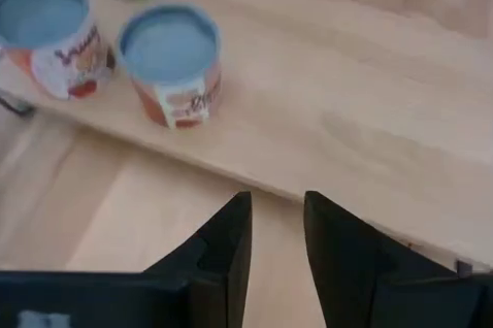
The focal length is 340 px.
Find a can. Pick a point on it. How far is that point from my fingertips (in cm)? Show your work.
Where the fingertips would meet: at (276, 204), depth ≈ 11.0 cm
Can: at (39, 23), depth ≈ 21.2 cm
Ahead = object depth − fingertip depth = 21.2 − 11.0 = 10.2 cm
Right of the fingertips ≈ -14.2 cm
Down from the fingertips ≈ -9.8 cm
Straight-line distance = √(ahead² + right² + down²) = √(10.2² + (-14.2)² + (-9.8)²) = 20.0 cm
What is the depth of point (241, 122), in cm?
24.7
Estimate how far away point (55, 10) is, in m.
0.218
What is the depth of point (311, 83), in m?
0.266
